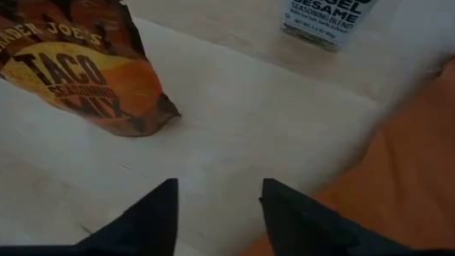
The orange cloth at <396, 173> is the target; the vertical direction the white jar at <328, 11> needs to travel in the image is down.
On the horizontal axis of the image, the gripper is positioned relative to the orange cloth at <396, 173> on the left.
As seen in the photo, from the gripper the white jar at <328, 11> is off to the right.
